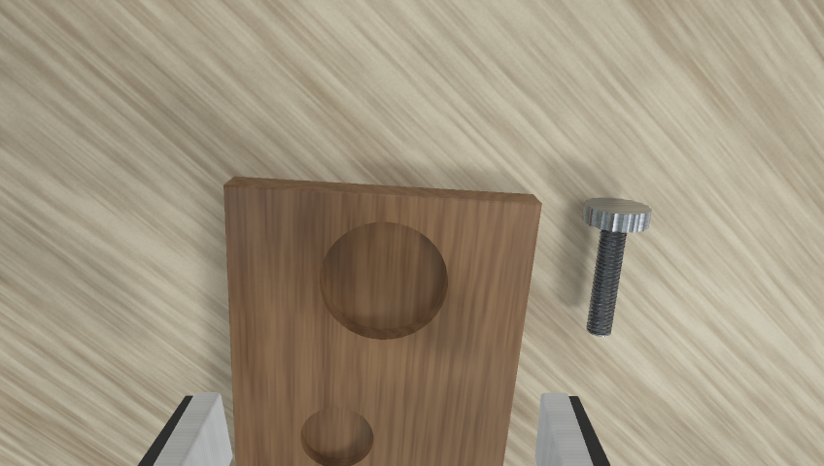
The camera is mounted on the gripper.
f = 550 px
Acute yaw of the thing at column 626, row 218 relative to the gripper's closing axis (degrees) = 88 degrees
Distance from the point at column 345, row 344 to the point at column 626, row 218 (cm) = 9 cm
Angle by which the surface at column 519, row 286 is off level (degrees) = 0 degrees
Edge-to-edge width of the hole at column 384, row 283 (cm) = 4 cm
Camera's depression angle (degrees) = 71 degrees
